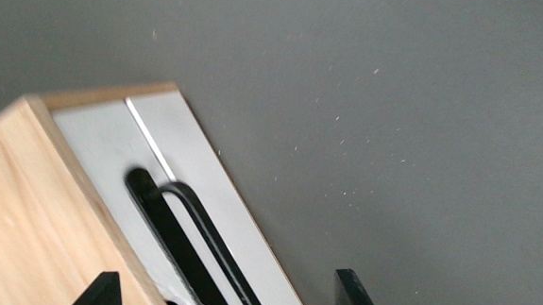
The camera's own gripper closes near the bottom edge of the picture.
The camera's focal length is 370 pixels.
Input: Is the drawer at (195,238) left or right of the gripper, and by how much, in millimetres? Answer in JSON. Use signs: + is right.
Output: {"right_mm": -35}
